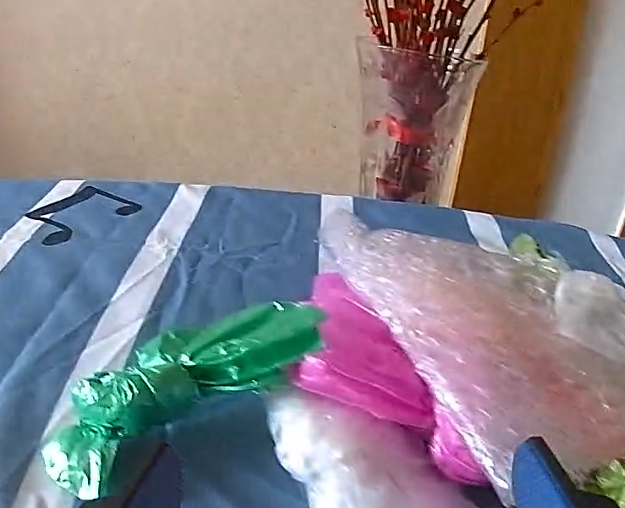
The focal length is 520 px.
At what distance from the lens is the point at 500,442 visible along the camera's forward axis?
15.6 cm

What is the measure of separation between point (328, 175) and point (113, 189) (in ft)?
1.550

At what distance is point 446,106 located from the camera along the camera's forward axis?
0.499 metres

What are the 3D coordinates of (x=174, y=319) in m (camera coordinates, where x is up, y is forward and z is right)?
(-0.038, 0.304, -0.083)

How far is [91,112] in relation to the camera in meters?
0.833

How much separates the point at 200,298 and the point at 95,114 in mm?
657

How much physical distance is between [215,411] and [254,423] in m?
0.021

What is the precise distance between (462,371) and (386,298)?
50mm

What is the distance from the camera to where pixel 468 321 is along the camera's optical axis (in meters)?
0.206

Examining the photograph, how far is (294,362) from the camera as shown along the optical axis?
0.209 meters

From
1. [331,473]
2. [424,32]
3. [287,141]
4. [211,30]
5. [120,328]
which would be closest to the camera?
[331,473]

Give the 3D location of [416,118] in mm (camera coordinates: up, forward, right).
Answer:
(135, 498, 101)

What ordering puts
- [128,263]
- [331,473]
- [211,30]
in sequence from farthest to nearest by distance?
[211,30] → [128,263] → [331,473]

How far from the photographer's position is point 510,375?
7.21 inches

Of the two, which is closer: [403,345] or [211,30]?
[403,345]

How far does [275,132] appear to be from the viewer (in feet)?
2.790

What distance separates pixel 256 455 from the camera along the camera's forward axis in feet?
0.728

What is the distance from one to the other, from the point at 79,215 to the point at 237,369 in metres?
0.283

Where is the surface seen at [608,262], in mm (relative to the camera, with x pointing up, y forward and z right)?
(-1, 427, 272)

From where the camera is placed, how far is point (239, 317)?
0.237 meters

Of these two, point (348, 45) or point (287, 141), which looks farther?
point (287, 141)

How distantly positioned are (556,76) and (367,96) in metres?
0.446
